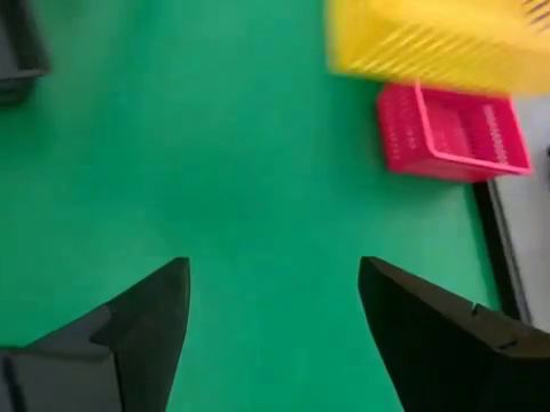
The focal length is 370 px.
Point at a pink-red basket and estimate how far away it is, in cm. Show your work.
Pixel: (452, 135)
Opposite edges: (381, 124), (525, 145)
Span in pixels = √((525 − 381)² + (145 − 124)²) = 146 px
True span ≈ 15.5 cm
Depth = focal length × true span / span in pixels = 370 × 15.5 / 146 = 39.3 cm
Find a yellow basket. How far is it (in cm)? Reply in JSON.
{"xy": [497, 46], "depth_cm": 13.8}
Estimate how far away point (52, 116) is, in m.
0.260
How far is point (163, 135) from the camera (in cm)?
29.0
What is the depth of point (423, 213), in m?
0.384
